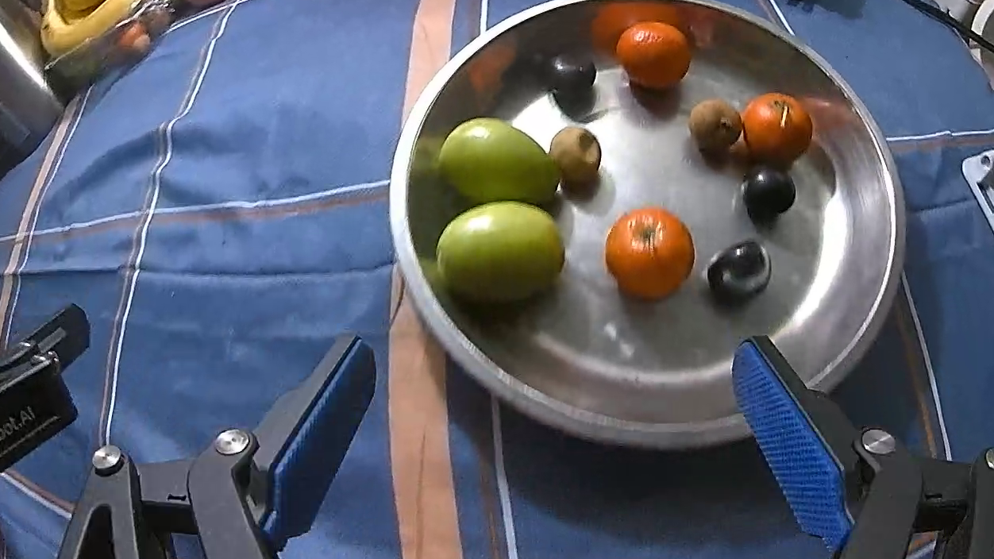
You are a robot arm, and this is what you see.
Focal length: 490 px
I'd like to know the width of the orange. In cm, please. Return JSON.
=> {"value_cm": 3.6}
Report the point-to-point distance between the small brown fruit at pixel (714, 126) and the big metal bowl at pixel (863, 171). In cm, please. Return JSON.
=> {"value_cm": 8.0}
How far back from the lens is the small brown fruit (cm)? Return JSON.
=> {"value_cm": 22.4}
